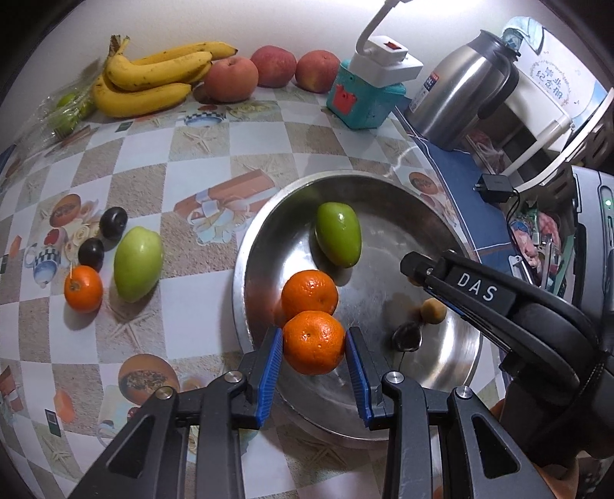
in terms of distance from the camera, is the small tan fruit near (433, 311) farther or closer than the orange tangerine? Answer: farther
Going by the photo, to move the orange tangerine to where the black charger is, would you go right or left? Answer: right
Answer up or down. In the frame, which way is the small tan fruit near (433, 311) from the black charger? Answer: down
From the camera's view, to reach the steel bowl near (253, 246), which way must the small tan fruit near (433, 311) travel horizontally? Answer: left
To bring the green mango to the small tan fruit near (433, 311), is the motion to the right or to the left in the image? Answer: right
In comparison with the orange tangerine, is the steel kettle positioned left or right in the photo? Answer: right
